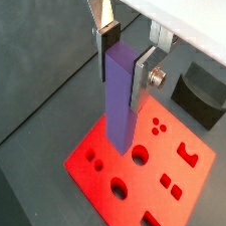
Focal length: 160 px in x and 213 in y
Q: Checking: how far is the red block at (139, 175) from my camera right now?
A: Seen from the camera, the red block at (139, 175) lies at a depth of 30.9 cm.
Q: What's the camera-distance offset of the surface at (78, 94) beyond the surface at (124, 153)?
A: Along the depth axis, the surface at (78, 94) lies beyond the surface at (124, 153) by 23.7 cm.
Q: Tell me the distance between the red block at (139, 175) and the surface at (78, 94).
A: The surface at (78, 94) lies at a distance from the red block at (139, 175) of about 24.3 cm.
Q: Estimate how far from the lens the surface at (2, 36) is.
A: In this image, the depth of the surface at (2, 36) is roughly 36.7 cm.
